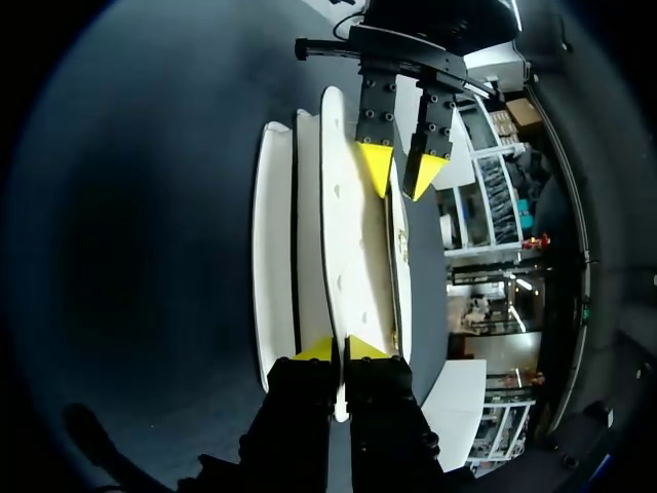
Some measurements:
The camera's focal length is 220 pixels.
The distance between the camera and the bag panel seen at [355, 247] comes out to 0.123 metres.
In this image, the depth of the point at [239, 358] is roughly 0.109 metres.
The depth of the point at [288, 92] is 0.162 metres.
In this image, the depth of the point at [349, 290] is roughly 0.115 metres.
